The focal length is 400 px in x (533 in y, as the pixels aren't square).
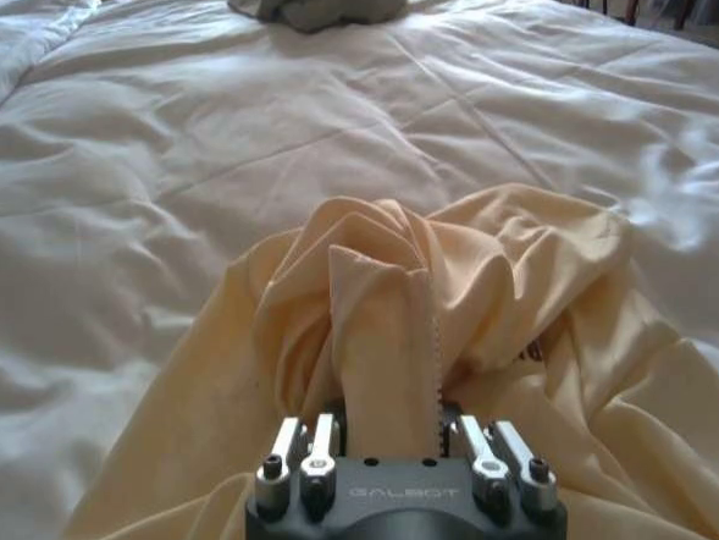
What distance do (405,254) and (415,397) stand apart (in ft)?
0.22

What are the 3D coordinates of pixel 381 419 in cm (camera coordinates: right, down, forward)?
(1.0, 5.1, 17.9)

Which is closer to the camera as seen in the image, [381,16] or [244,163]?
[244,163]

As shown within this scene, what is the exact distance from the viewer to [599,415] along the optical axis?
184mm

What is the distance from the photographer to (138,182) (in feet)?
1.43

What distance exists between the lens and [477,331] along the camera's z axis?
0.689 ft

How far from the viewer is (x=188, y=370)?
0.25 meters

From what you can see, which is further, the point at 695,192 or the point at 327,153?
the point at 327,153

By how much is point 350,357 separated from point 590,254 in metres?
0.18

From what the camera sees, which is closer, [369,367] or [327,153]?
[369,367]

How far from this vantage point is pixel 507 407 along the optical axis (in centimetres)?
19.5

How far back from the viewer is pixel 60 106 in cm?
56.7

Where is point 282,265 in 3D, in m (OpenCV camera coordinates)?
(-0.046, -0.002, 0.242)

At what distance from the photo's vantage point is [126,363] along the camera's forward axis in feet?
0.95

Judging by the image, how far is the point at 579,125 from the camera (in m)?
0.43

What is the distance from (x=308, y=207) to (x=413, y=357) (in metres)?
0.22

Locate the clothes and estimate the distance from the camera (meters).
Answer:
(380, 302), 0.193 meters

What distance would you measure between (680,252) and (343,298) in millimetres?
273
